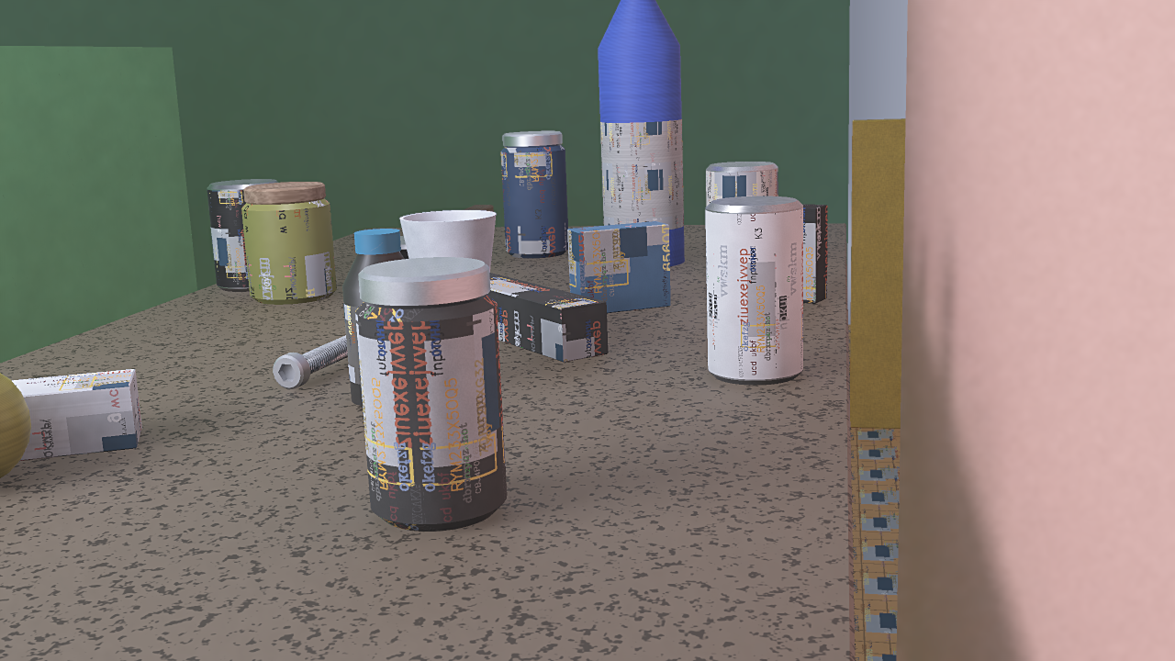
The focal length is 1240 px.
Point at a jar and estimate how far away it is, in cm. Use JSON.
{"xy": [288, 242], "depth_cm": 118.0}
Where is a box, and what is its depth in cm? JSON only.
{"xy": [621, 264], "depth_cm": 109.3}
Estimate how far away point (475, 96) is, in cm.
418.3
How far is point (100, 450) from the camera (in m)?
0.742
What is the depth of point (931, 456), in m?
1.105
